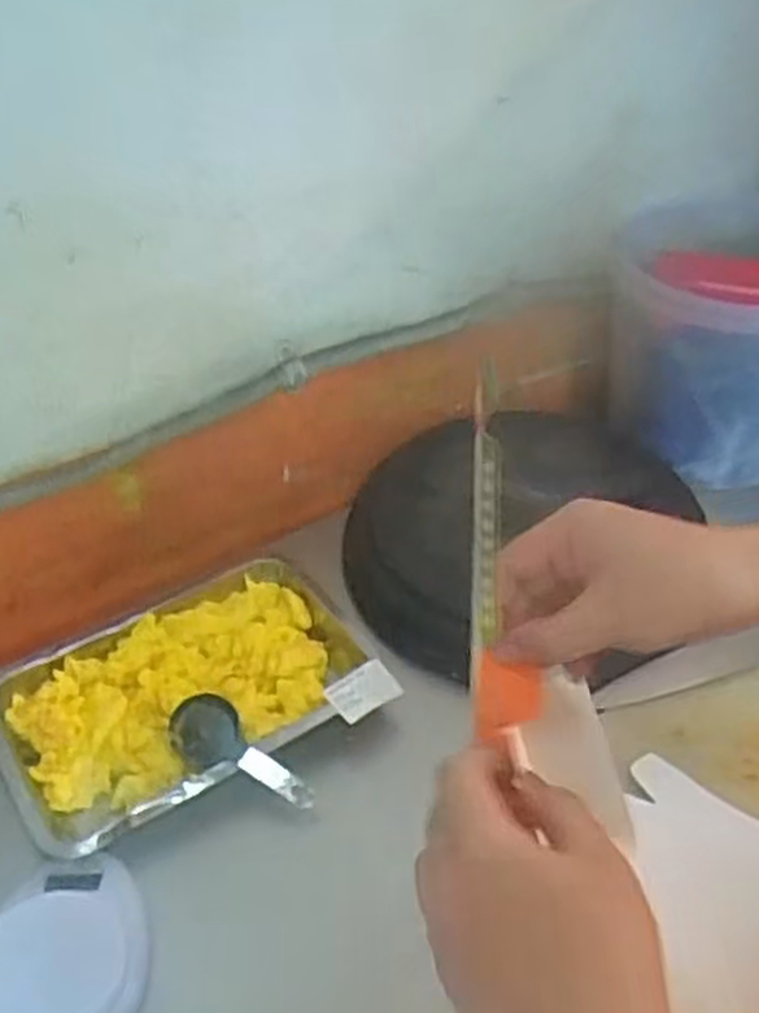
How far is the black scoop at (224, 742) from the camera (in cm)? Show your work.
Edge pixels: (194, 695), (299, 808)
Physical span ≈ 12.5 cm
Span in the image = √((299 − 194)² + (808 − 695)²) = 154 px
Focal length ≈ 960 px
Depth = focal length × physical span / span in the image = 960 × 12.5 / 154 = 77.9 cm
